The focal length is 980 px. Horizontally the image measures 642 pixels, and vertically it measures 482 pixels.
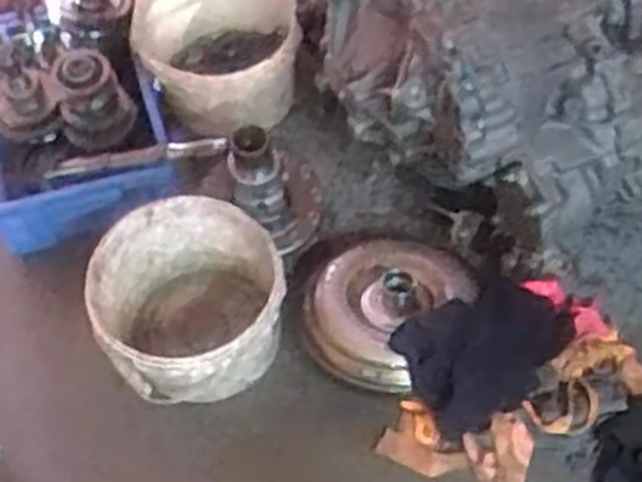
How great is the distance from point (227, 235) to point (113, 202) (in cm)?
16.6

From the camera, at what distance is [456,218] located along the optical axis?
4.291 ft

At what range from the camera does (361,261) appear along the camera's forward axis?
4.270 ft

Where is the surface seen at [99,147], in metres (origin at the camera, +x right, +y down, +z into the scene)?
(-0.301, -0.128, 1.403)

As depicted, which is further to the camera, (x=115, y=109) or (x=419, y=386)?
(x=115, y=109)

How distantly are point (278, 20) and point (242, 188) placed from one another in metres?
0.292

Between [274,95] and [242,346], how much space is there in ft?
1.279

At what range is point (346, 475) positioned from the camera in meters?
1.260

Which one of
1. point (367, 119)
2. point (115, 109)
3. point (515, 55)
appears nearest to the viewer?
point (515, 55)

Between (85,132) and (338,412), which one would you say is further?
(85,132)

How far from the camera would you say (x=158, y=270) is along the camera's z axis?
1378 millimetres

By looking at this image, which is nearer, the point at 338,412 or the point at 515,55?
the point at 515,55

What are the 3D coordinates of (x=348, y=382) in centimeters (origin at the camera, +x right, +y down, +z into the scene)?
(3.6, 18.1, 125.4)

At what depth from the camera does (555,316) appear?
1266 millimetres

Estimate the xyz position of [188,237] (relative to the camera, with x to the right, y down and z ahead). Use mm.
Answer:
(-176, -4, 1350)

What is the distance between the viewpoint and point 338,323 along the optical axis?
4.142 ft

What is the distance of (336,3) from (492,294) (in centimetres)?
41.5

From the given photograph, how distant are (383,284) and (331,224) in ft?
0.719

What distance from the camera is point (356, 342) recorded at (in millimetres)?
1229

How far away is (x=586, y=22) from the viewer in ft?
3.688

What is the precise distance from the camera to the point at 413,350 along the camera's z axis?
1.197m

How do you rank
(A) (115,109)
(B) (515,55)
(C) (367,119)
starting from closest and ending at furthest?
(B) (515,55) < (C) (367,119) < (A) (115,109)

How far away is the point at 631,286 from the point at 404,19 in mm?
510
